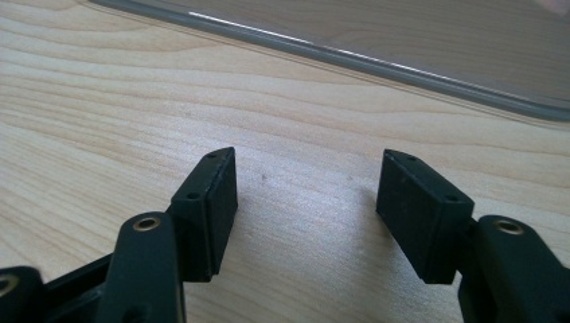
* **the brown tray at (405,46) vs point (42,158) farther:** the brown tray at (405,46)
* **viewer distance to point (326,151):** 12 centimetres
* **point (451,70) range from camera:** 15 centimetres
* **point (336,65) depth (from camera):** 15 centimetres
* **depth to point (127,226):** 6 centimetres
* **lens-to-point (41,115) distance:** 13 centimetres
